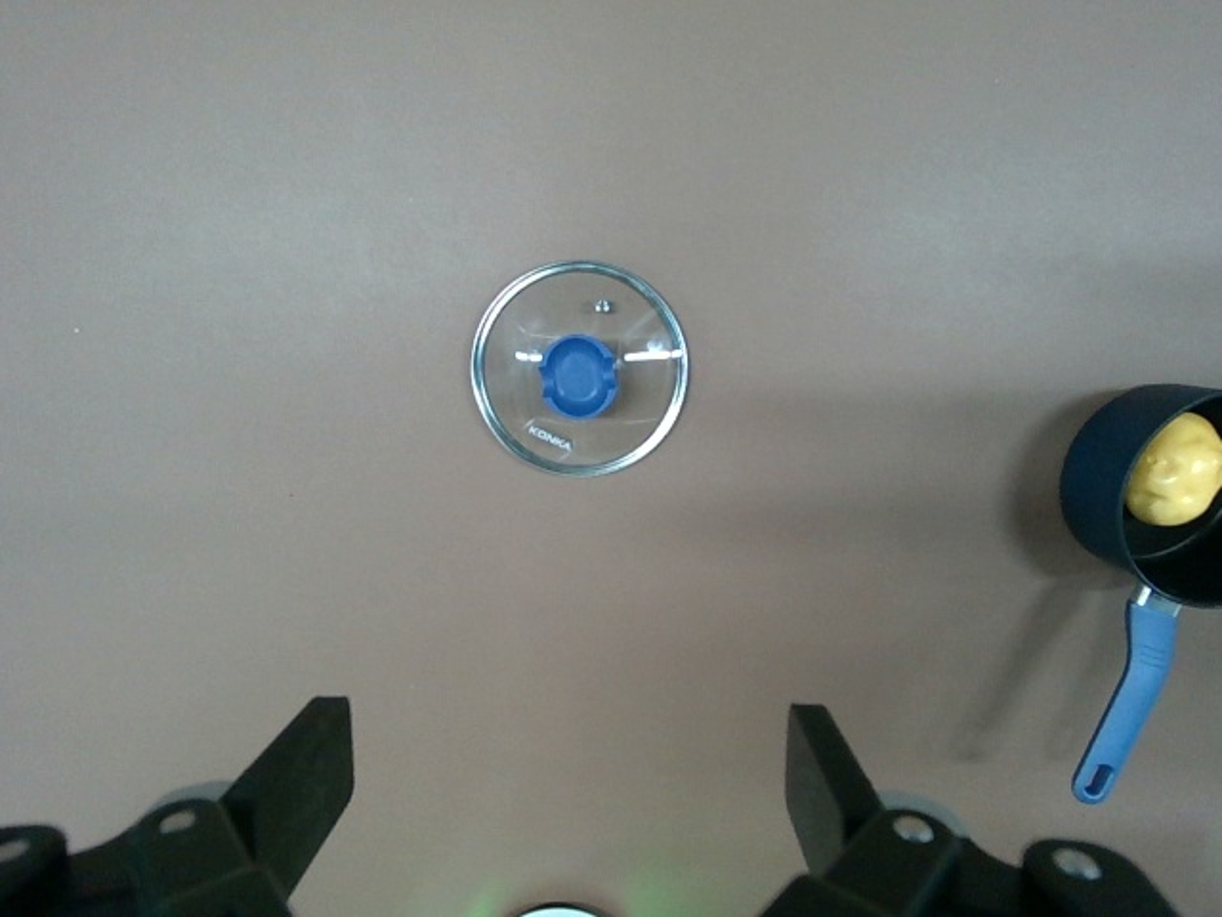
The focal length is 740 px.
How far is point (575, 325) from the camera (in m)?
0.591
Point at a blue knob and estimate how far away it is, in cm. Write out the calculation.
Pixel: (579, 363)
Edge pixels: (579, 335), (579, 419)
Apparent span = 419 − 335 = 84 px
True span ≈ 6.2 cm
Depth = focal length × true span / apparent span = 740 × 6.2 / 84 = 54.6 cm
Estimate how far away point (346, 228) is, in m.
0.572
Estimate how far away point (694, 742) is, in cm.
67.0
